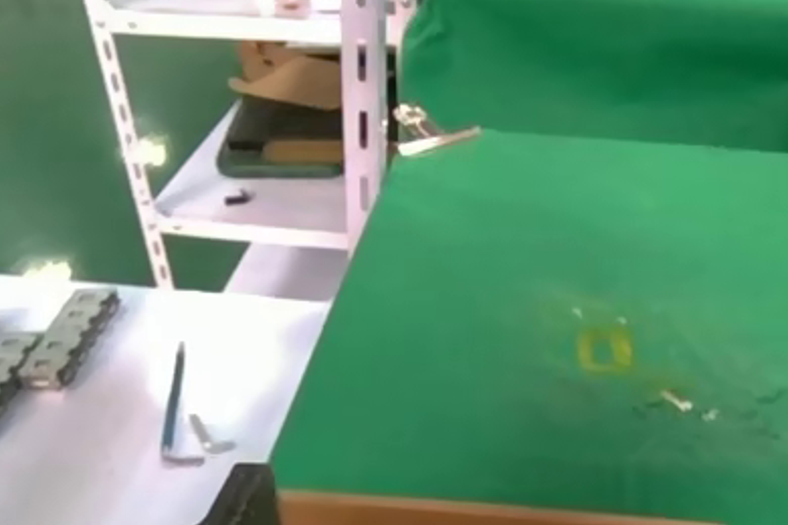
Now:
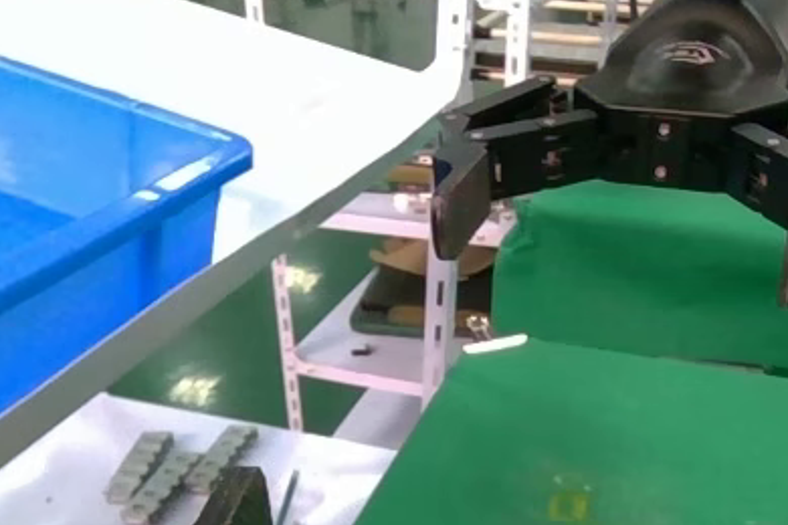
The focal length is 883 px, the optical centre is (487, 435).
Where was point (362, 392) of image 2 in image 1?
[248, 246]
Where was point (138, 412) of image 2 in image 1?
out of view
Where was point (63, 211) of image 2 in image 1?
out of view
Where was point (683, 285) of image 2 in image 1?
[636, 73]
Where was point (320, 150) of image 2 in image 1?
out of view
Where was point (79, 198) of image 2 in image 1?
out of view
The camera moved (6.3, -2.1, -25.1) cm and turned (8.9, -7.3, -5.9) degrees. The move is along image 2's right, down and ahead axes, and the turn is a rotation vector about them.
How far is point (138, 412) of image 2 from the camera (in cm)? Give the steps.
Match in image 1: out of view, so can't triangulate
Depth: about 104.2 cm
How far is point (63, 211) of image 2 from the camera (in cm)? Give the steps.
Match in image 1: out of view, so can't triangulate
Depth: about 48.0 cm
